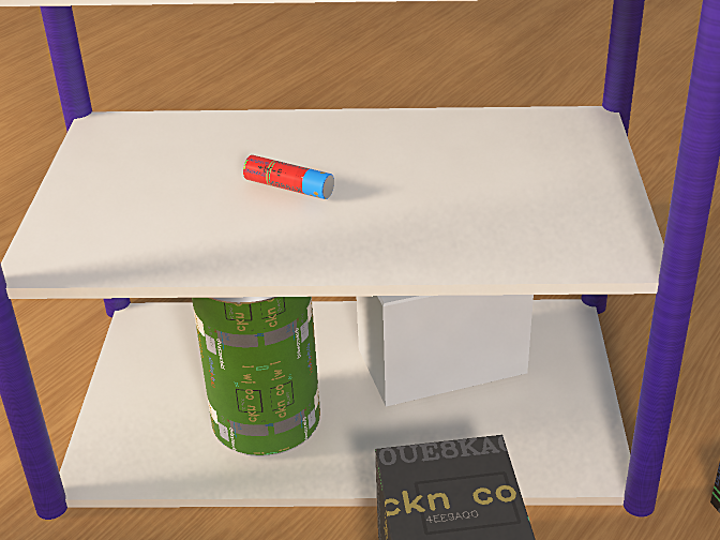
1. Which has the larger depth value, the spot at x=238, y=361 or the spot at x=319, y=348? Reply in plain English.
The farther one is the spot at x=319, y=348.
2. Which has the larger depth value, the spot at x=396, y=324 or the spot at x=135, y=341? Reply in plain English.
The farther one is the spot at x=135, y=341.
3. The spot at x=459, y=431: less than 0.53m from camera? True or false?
False.
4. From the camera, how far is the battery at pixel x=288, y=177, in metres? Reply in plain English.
Depth: 0.590m.
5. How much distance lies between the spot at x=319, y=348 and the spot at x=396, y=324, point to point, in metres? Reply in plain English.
Approximately 0.100m.
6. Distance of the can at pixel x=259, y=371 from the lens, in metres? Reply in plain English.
I'd say 0.602m.
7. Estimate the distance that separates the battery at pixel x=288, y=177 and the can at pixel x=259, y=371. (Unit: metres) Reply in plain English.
~0.108m
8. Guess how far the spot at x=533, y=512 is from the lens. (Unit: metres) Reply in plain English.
The camera is 0.612m from the spot at x=533, y=512.
